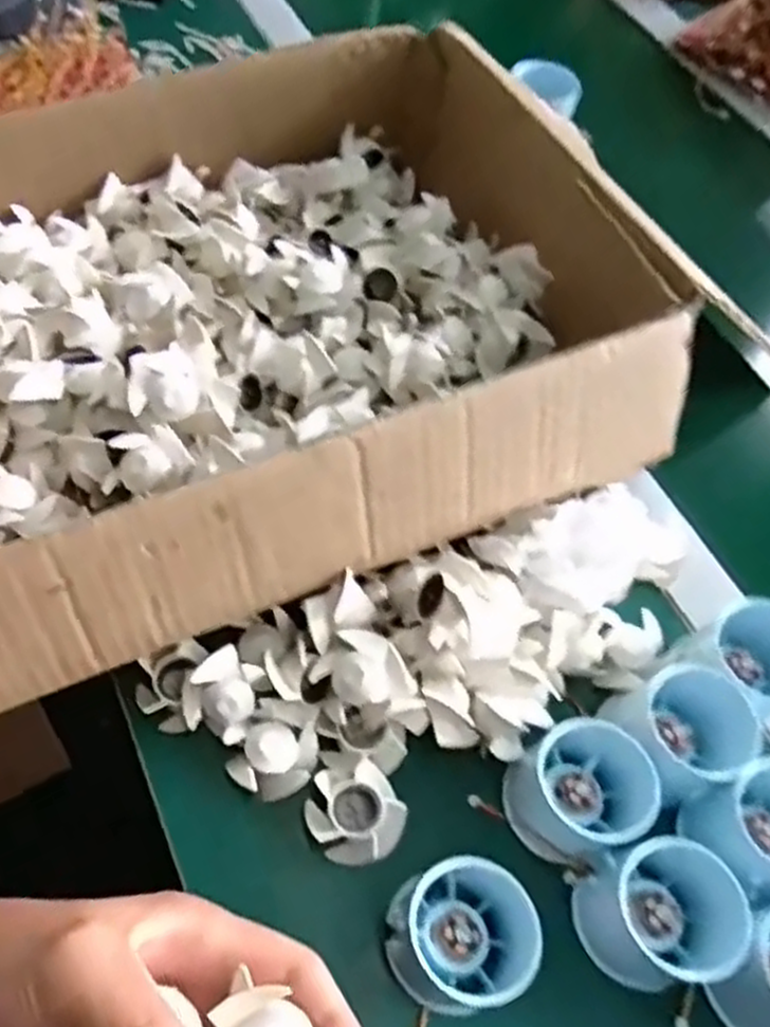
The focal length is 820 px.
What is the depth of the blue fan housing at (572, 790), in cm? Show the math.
Opposite edges: (501, 790), (661, 790)
True size ≈ 7.3 cm
Apparent size = 661 - 501 = 160 px
Distance = focal length * true size / apparent size = 820 * 7.3 / 160 = 37.4 cm
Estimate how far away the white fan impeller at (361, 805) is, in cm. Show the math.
Opposite edges: (361, 758), (360, 866)
True size ≈ 5.0 cm
Apparent size = sqrt((361 - 360)^2 + (866 - 758)^2) = 108 px
Distance = focal length * true size / apparent size = 820 * 5.0 / 108 = 38.0 cm
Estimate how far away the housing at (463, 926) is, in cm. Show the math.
Opposite edges: (463, 855), (463, 1016)
True size ≈ 6.7 cm
Apparent size = 1016 - 855 = 161 px
Distance = focal length * true size / apparent size = 820 * 6.7 / 161 = 34.1 cm
